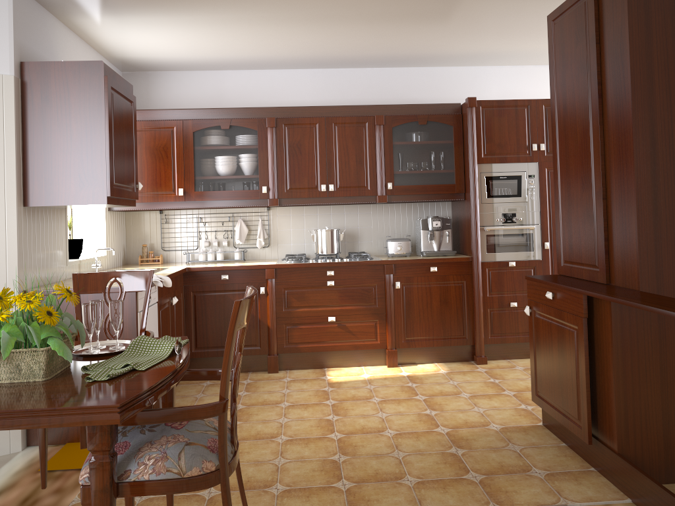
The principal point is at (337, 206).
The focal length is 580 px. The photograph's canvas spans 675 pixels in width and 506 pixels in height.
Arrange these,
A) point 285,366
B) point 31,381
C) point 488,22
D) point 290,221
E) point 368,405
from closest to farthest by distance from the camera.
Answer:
point 31,381
point 368,405
point 488,22
point 285,366
point 290,221

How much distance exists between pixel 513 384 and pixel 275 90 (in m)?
2.99

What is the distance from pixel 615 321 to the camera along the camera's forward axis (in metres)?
2.40

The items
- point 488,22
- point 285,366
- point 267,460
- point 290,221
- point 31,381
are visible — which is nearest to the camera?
point 31,381

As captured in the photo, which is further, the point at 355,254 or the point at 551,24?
the point at 355,254

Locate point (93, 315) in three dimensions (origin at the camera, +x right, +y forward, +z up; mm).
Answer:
(-732, 1747, -326)

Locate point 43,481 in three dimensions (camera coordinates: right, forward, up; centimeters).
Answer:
(-106, 210, -99)

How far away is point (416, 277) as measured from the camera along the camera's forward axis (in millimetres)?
4474

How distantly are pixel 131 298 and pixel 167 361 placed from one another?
1627 mm

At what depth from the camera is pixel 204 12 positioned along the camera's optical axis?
11.8 feet

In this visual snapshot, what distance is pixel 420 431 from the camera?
121 inches

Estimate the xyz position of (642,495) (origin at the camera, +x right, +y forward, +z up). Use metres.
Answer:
(1.15, 2.20, -1.09)

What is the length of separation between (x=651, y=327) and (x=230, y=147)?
10.4ft

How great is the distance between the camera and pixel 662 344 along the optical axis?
2408 millimetres

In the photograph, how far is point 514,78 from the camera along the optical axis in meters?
5.16

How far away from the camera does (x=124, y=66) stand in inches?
188

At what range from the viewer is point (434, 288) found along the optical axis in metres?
4.48

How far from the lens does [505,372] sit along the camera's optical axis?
4159 millimetres

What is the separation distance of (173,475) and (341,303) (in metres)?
3.03

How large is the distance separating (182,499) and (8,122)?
206 cm

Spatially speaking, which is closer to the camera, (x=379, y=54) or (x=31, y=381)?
(x=31, y=381)

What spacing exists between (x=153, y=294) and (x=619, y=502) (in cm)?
257

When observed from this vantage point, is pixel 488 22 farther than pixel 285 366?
No
